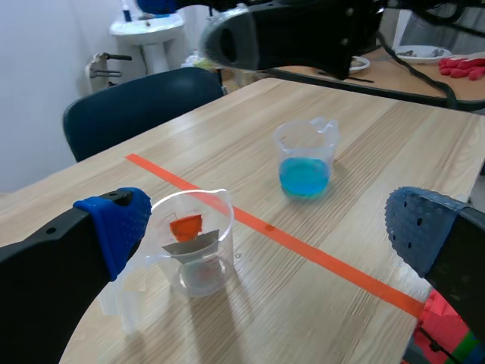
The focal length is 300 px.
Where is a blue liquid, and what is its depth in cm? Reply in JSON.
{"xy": [304, 176], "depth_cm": 42.3}
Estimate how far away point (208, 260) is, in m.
0.279
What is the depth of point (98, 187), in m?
0.505
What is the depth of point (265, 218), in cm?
41.1
